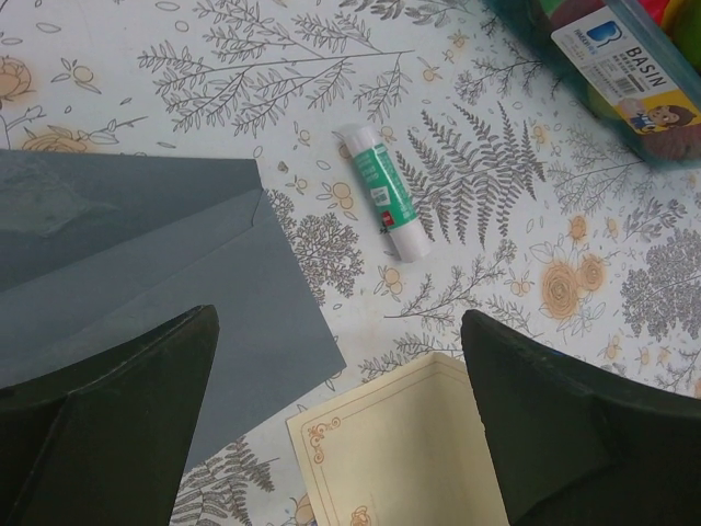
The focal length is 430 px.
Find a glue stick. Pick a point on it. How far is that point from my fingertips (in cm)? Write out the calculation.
Where the fingertips would meet: at (337, 319), depth ≈ 14.9 cm
Glue stick: at (364, 141), depth ≈ 24.1 cm
Ahead = object depth - fingertip depth = 24.1 - 14.9 = 9.2 cm
Right of the fingertips ≈ 1.4 cm
Down from the fingertips ≈ -8.8 cm
Total distance = sqrt(ahead^2 + right^2 + down^2) = sqrt(9.2^2 + 1.4^2 + (-8.8)^2) = 12.8 cm
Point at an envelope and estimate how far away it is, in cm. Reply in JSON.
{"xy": [117, 241], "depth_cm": 19.7}
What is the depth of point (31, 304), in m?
0.18
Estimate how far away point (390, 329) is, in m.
0.26
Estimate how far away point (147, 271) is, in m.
0.20
